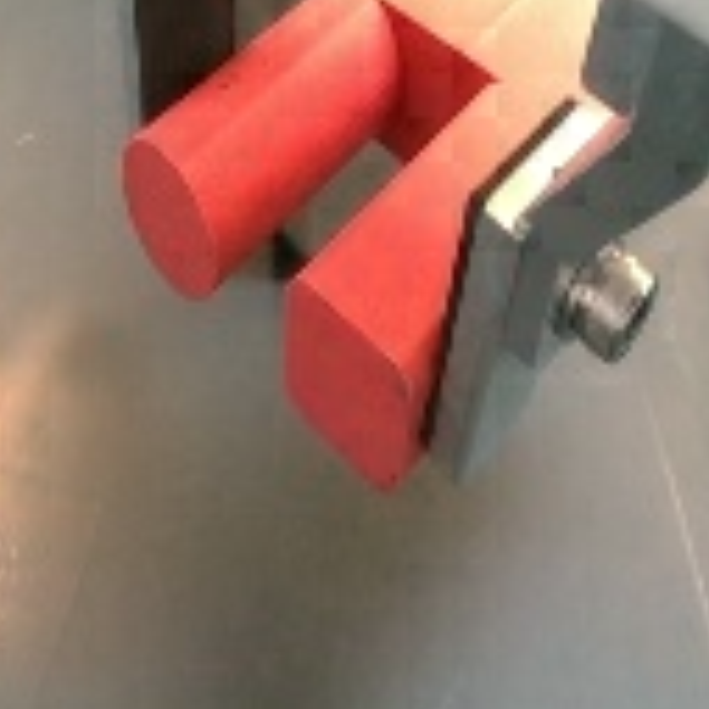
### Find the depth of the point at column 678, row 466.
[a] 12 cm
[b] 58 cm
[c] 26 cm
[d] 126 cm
c

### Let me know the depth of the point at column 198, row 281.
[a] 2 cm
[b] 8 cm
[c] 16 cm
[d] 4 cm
c

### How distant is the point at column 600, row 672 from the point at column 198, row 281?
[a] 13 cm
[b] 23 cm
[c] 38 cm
a

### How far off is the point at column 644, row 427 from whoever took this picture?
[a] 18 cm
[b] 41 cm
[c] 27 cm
c

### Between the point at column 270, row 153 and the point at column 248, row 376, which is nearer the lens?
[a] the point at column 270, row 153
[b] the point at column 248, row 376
a

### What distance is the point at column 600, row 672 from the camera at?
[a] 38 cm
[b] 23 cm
b

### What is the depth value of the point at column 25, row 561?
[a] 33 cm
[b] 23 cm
b

